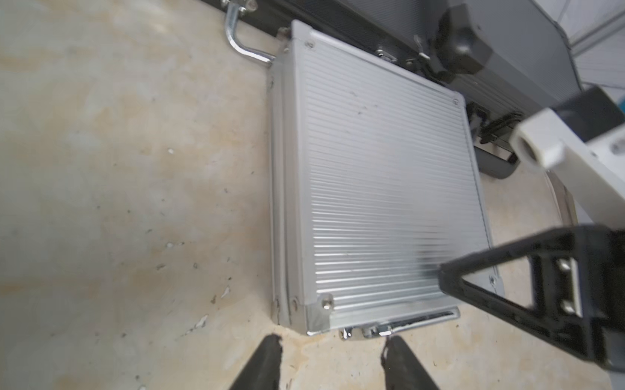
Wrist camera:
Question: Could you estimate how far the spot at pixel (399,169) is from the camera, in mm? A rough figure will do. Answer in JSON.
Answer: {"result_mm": 206}

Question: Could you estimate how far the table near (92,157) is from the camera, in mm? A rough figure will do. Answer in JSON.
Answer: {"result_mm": 160}

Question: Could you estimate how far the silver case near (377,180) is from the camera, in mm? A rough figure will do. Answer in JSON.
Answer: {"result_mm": 193}

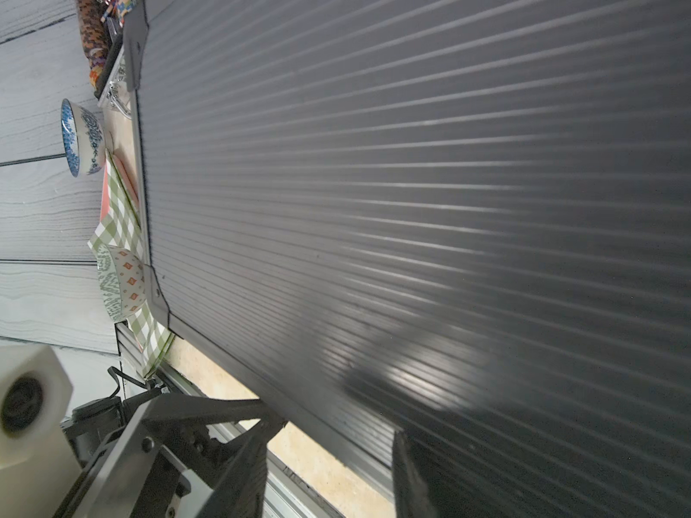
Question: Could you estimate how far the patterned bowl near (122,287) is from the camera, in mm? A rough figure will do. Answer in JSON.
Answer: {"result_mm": 409}

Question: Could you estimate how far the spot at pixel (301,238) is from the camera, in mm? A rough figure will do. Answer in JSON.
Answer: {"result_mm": 104}

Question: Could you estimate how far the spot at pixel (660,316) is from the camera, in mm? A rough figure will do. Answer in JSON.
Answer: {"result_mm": 53}

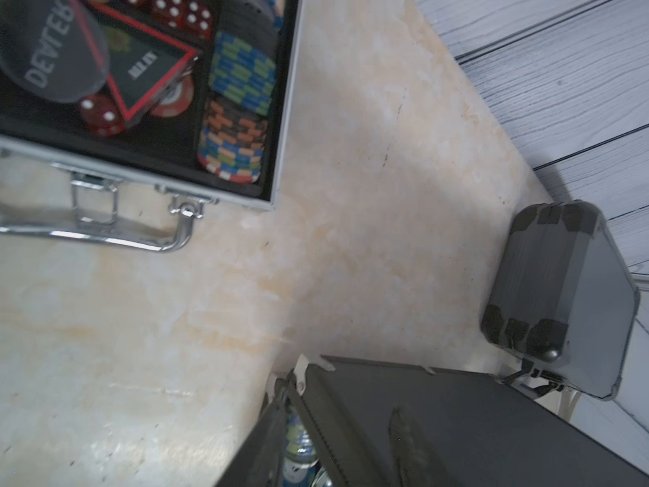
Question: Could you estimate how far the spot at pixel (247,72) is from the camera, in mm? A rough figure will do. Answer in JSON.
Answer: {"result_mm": 172}

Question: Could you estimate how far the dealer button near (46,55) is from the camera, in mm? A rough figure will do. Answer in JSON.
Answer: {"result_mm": 143}

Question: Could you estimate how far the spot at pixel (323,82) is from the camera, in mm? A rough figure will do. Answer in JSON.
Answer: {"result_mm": 237}

